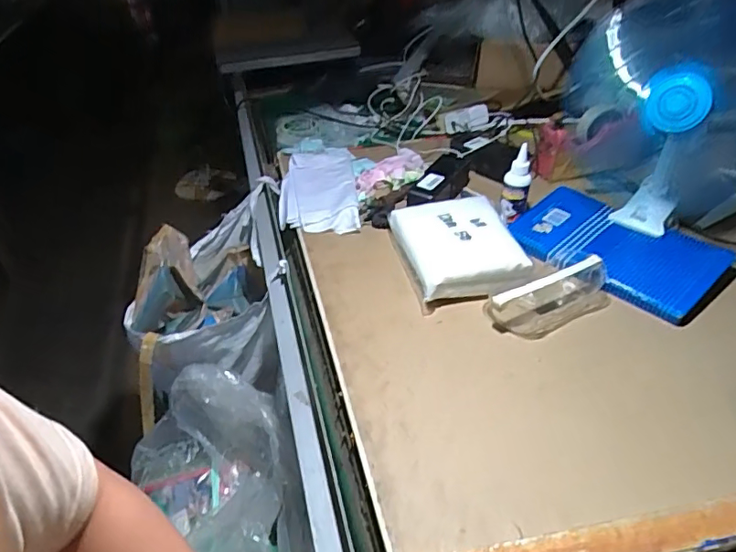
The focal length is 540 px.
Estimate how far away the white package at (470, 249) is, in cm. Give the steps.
Edges: (406, 267), (522, 248)
Physical size ≈ 18.5 cm
Apparent size = √((522 - 406)² + (267 - 248)²) = 118 px
Distance from the camera = focal length · physical size / apparent size = 540 · 18.5 / 118 = 84.7 cm
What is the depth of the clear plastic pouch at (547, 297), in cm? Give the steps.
Edges: (487, 316), (605, 268)
Physical size ≈ 17.8 cm
Apparent size = √((605 - 487)² + (316 - 268)²) = 127 px
Distance from the camera = focal length · physical size / apparent size = 540 · 17.8 / 127 = 75.7 cm
